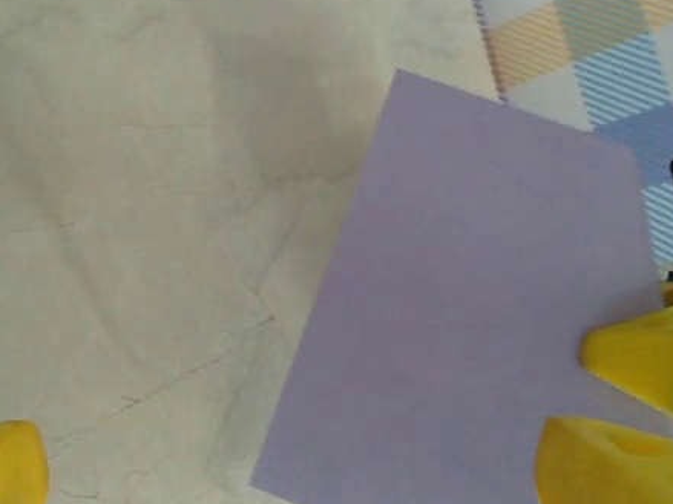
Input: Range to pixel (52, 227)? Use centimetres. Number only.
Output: 23.6
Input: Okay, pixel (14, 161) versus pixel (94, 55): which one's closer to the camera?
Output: pixel (14, 161)
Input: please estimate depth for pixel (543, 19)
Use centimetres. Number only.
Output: 79.6
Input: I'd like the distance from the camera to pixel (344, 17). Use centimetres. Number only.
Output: 47.9
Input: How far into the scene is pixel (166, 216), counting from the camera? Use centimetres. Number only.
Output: 28.5
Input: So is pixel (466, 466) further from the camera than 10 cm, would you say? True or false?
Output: true
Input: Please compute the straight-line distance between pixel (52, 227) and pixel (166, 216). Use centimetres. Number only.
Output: 6.0
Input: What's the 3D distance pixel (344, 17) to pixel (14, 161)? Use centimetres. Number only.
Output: 32.4
